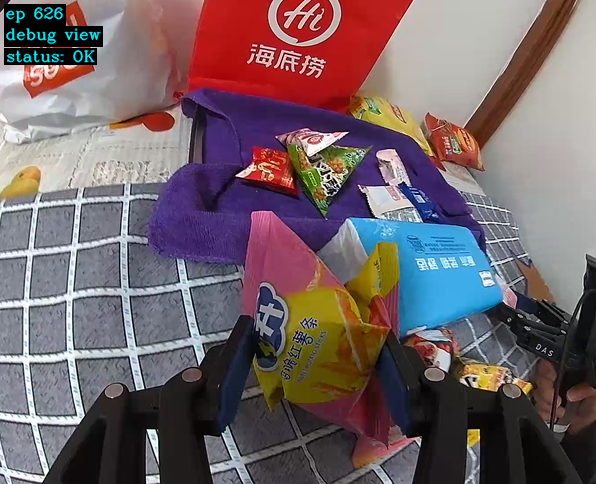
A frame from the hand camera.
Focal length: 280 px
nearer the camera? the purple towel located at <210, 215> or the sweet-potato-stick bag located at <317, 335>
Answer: sweet-potato-stick bag
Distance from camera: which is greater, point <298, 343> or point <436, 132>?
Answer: point <436, 132>
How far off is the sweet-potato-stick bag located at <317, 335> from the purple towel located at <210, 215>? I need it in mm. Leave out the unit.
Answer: 111
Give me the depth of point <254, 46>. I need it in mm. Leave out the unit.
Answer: 253
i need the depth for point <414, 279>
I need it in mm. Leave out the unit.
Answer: 165
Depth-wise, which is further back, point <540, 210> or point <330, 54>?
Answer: point <540, 210>
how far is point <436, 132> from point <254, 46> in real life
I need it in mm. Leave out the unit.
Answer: 432
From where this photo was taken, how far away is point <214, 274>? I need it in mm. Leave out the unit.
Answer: 183
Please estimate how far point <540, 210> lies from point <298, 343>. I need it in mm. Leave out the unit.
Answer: 701
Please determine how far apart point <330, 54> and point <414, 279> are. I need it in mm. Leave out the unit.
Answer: 284
